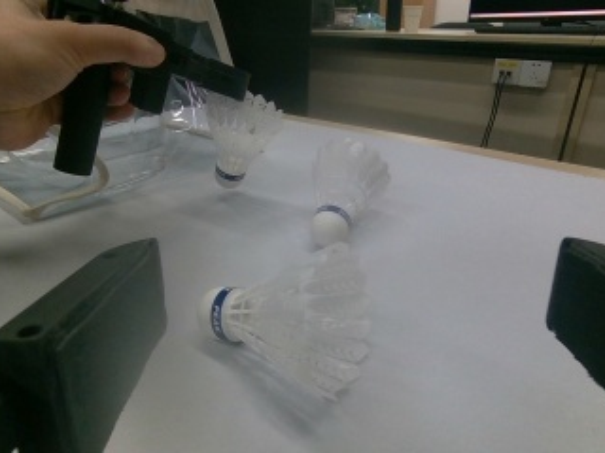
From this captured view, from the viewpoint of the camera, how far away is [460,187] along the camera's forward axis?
37.1 cm

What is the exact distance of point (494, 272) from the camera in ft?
0.82

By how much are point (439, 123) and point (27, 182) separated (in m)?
1.43

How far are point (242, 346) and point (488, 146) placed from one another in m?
1.50

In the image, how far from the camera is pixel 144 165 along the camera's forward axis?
443 millimetres

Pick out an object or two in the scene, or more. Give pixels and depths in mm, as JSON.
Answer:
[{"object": "held shuttlecock", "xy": [242, 127], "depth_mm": 332}]

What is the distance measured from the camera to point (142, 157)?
46.3 cm

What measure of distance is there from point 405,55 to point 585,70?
0.59m

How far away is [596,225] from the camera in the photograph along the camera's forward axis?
300mm

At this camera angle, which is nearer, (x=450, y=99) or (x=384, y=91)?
(x=450, y=99)

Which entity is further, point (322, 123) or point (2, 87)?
point (322, 123)

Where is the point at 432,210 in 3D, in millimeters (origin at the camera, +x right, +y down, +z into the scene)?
(105, -13, 330)

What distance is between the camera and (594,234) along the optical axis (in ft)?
0.94

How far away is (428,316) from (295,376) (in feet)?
0.27

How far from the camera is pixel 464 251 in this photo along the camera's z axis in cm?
27.1

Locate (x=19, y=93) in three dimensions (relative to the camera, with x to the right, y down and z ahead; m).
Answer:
(-0.152, -0.072, 0.226)

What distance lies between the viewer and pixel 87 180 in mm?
379

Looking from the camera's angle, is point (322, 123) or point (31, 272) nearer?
point (31, 272)
